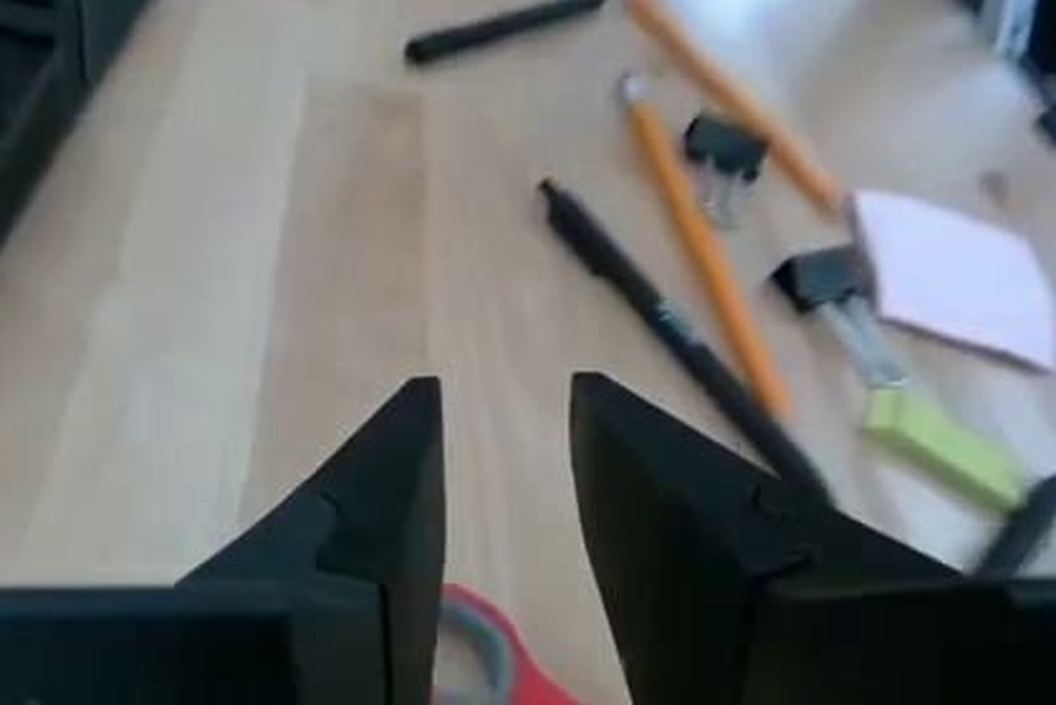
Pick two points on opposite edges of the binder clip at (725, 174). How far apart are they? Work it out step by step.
Physical size ≈ 2.9 cm
Edges: (687, 158), (750, 186)
Apparent size = sqrt((750 - 687)^2 + (186 - 158)^2) = 69 px
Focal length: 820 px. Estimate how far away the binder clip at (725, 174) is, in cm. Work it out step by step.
Distance from the camera = focal length * physical size / apparent size = 820 * 2.9 / 69 = 34.5 cm
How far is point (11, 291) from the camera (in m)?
0.220
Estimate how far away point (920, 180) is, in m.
0.375
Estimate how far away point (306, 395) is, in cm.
22.2
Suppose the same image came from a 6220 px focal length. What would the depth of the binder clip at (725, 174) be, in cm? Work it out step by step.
Distance from the camera = focal length * physical size / apparent size = 6220 * 2.9 / 69 = 261.4 cm
